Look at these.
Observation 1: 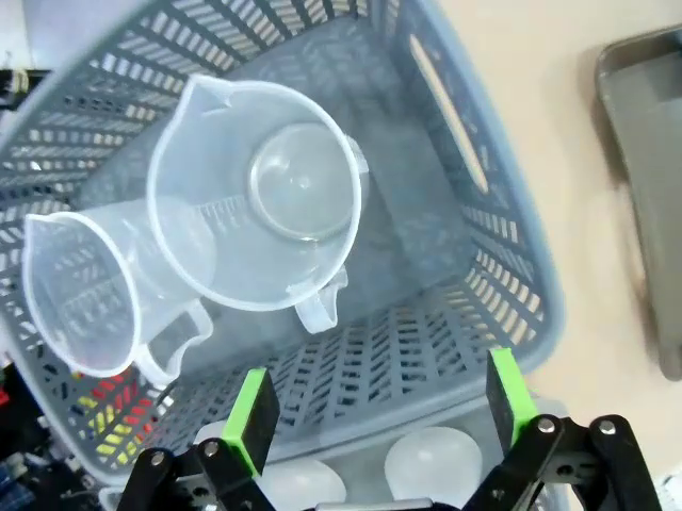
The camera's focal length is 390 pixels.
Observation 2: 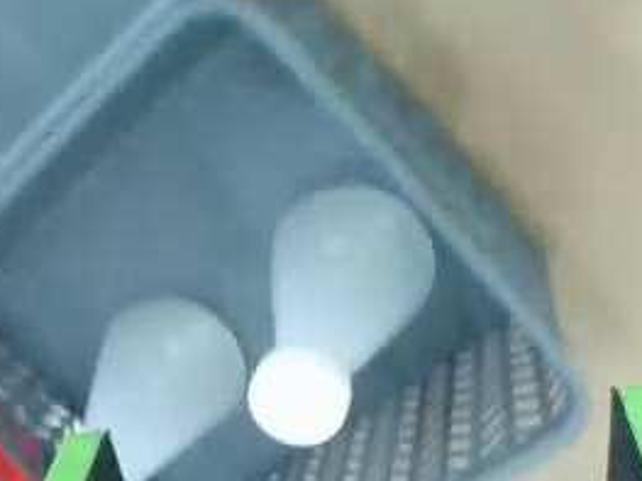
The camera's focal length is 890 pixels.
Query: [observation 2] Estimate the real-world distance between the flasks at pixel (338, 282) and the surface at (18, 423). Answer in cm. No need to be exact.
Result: Around 23 centimetres
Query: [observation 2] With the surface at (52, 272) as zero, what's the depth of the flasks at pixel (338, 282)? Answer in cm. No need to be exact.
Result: Around -12 centimetres
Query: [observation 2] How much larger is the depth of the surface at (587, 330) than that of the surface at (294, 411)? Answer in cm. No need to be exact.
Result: Around 12 centimetres
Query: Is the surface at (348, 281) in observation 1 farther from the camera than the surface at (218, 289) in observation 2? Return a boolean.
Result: False
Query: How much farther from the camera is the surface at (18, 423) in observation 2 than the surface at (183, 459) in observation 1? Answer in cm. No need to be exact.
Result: 40 centimetres
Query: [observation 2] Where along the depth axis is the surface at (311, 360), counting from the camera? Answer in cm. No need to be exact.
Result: Around 33 centimetres
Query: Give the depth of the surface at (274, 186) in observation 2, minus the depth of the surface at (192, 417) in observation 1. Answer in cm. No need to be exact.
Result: 21 centimetres
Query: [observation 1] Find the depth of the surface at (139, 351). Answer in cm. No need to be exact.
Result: Around 20 centimetres
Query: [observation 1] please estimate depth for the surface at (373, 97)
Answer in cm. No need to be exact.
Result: Around 24 centimetres
